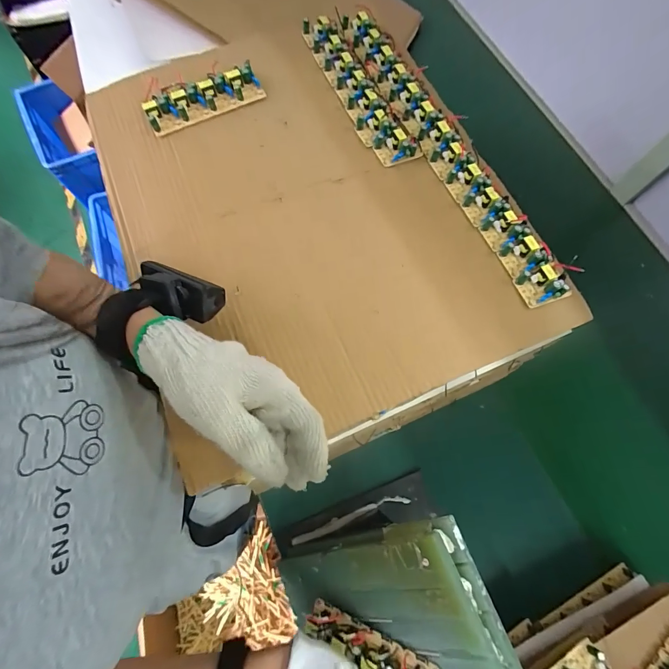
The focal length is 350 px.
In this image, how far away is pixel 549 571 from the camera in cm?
46.3

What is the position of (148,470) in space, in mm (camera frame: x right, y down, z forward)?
(-140, 103, 264)

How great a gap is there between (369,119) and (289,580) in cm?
54.7

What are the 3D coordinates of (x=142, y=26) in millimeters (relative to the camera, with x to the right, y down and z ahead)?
(-369, -589, 695)

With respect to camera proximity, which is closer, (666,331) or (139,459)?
(139,459)

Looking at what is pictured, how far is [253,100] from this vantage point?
1.430ft

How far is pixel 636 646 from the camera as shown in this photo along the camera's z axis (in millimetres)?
361

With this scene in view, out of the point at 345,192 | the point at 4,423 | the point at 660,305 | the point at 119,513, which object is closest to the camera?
the point at 4,423

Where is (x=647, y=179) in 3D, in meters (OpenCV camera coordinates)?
(0.535, -0.264, 0.610)

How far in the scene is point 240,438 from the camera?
21.4 cm

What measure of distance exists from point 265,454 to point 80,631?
13.2cm

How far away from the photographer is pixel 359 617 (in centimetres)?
33.9

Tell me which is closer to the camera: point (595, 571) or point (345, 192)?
point (345, 192)

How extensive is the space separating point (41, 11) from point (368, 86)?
1881mm

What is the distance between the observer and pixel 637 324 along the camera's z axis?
0.632 meters

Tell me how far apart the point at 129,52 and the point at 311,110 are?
0.605 metres

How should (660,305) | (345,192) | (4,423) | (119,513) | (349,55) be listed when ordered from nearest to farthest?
(4,423)
(119,513)
(345,192)
(349,55)
(660,305)

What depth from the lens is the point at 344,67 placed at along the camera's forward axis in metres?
0.446

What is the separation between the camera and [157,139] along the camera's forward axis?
41.8 cm

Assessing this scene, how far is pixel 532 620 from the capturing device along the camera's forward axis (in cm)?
43.0

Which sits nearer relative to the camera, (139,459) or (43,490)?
(43,490)

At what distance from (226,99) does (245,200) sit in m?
0.147
